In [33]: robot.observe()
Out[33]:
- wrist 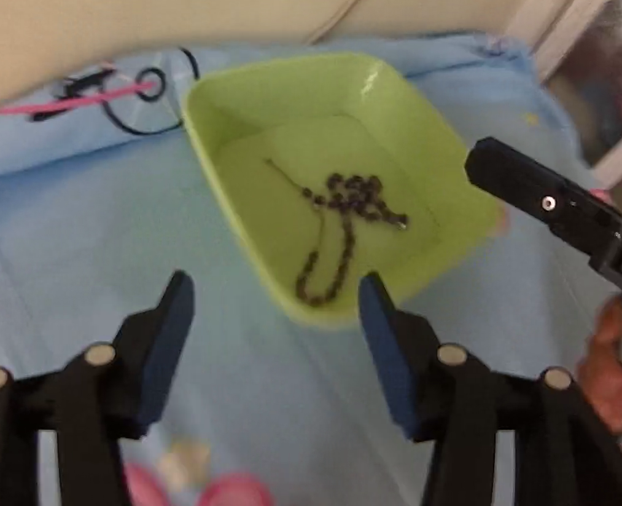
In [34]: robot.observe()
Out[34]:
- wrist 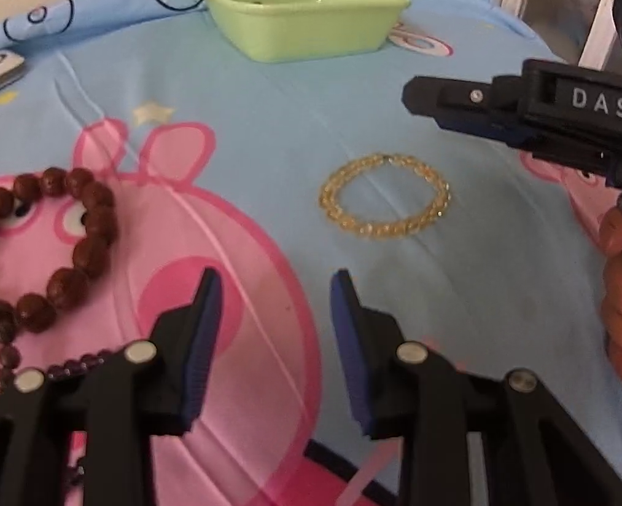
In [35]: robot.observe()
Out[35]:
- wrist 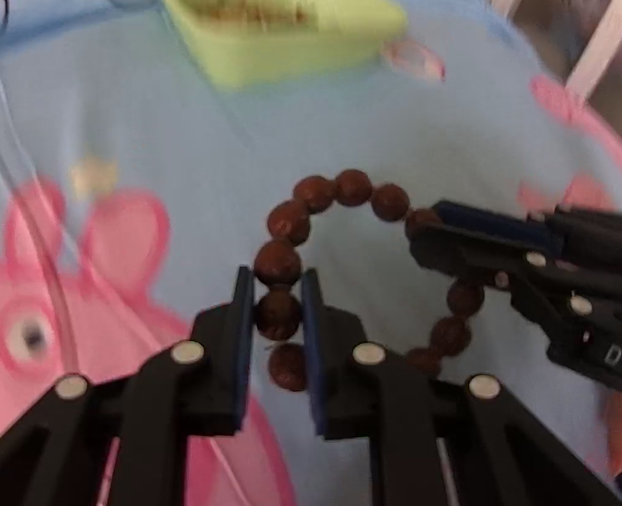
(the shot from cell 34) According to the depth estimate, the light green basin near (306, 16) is 24.4 centimeters from the camera.
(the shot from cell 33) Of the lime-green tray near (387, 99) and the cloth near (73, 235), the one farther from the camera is the lime-green tray.
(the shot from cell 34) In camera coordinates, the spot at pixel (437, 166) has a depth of 21.3 centimeters.
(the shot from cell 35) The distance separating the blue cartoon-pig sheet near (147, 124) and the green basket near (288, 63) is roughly 9.9 centimeters.
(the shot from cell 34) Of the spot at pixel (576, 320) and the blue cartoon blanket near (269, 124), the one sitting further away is the blue cartoon blanket near (269, 124).
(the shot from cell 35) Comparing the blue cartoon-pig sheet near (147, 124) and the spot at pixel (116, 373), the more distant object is the blue cartoon-pig sheet near (147, 124).
